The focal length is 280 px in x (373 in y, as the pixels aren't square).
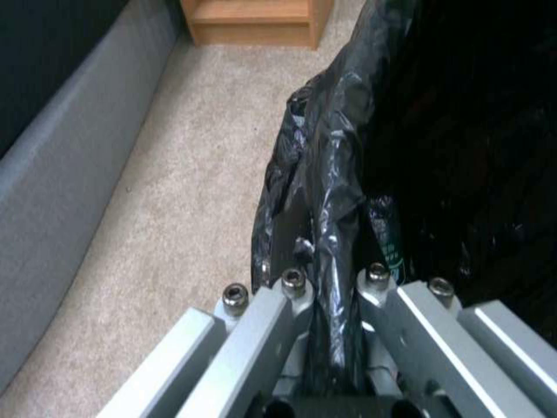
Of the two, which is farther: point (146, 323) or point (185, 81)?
point (185, 81)

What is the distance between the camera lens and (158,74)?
2.651ft

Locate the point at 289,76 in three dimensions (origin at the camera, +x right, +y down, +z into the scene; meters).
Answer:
(0.027, -0.264, 0.716)

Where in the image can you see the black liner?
(347, 144)

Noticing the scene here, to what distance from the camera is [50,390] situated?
458mm

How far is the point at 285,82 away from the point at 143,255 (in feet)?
1.461

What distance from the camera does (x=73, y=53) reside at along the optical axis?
53.4cm

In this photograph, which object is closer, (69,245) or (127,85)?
(69,245)

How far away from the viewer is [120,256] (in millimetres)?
558

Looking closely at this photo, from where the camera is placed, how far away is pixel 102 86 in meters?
0.590

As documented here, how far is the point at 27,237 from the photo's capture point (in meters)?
0.460

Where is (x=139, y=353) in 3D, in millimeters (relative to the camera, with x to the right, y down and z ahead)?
(-228, 170, 460)

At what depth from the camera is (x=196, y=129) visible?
69.3cm

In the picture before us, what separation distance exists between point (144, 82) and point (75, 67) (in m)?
0.210

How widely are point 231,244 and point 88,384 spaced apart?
28.5 cm

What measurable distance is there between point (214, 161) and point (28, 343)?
0.416 m

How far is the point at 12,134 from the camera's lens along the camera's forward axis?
0.450 metres

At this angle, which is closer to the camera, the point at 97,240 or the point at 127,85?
the point at 97,240
